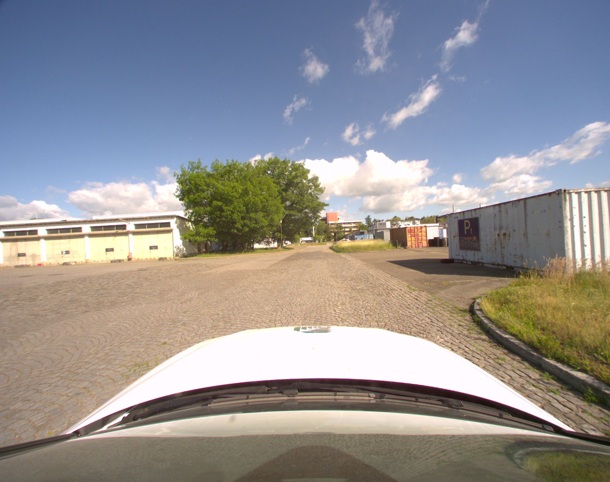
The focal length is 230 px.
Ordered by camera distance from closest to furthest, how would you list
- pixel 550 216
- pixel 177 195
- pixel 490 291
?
pixel 490 291
pixel 550 216
pixel 177 195

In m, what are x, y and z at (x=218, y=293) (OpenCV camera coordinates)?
(-2.90, 1.69, 7.28)

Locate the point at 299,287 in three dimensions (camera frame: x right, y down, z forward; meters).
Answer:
(-0.31, 1.55, 7.42)

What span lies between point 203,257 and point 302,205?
19722mm

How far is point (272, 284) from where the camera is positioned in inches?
328

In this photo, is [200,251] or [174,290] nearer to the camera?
[174,290]

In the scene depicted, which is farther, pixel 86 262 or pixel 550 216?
pixel 86 262

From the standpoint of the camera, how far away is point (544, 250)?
721 centimetres

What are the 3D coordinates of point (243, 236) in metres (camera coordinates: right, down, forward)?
(-9.42, -0.46, 32.62)

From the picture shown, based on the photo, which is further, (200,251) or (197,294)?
(200,251)

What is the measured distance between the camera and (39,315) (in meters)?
5.75

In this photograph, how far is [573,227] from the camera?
6.61 m

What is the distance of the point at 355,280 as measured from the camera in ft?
28.4

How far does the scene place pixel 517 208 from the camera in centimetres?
809

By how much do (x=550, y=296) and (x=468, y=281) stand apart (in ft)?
10.7

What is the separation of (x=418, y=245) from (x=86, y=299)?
28219mm

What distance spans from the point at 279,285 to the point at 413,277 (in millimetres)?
4995

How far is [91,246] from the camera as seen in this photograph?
99.4ft

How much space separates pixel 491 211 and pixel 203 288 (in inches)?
461

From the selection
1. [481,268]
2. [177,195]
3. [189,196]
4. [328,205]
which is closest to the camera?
[481,268]

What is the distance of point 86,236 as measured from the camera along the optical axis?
30172 millimetres

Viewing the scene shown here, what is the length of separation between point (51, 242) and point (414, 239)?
47123mm

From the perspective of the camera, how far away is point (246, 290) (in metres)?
7.47
